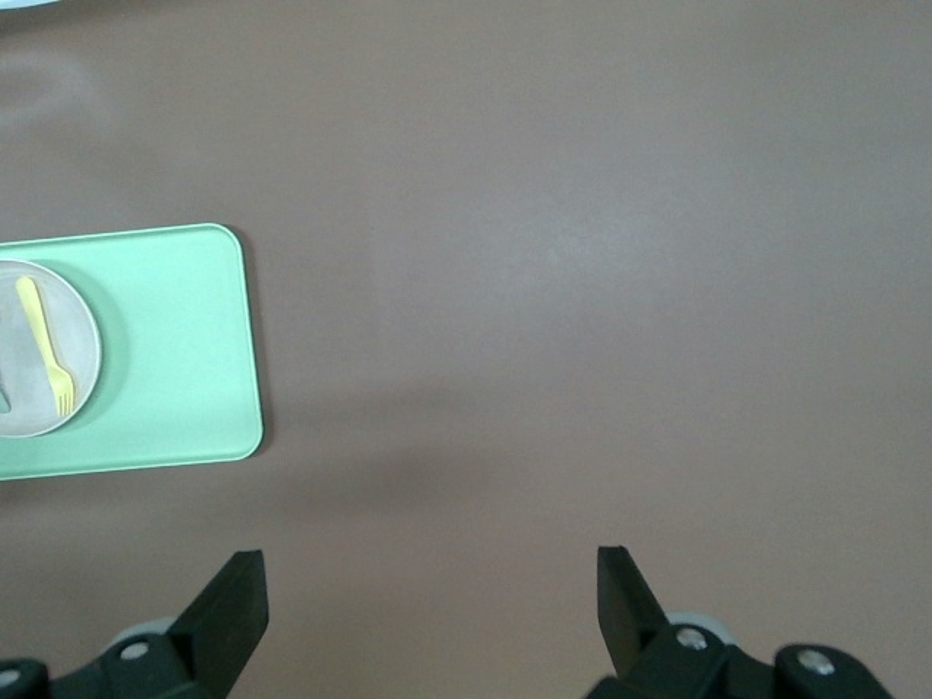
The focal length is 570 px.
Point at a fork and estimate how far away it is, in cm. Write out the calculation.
Position in the image: (60, 379)
Edge pixels: (25, 277), (70, 412)
Size in the image = √((70 − 25)² + (412 − 277)²) = 142 px
Real size ≈ 15.8 cm
Depth = focal length × real size / size in the image = 570 × 15.8 / 142 = 63.4 cm
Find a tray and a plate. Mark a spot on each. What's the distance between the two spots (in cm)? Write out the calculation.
Tray: pixel (172, 401), depth ≈ 63.6 cm
Plate: pixel (34, 415), depth ≈ 63.7 cm
Difference in the image plane ≈ 16.1 cm
Depth difference = 63.7 − 63.6 = 0.1 cm
Straight-line distance = √(difference in the image plane² + depth difference²) = √(16.1² + 0.1²) = 16.1 cm
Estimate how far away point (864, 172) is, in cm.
60.1
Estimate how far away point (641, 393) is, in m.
0.626
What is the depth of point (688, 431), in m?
0.628
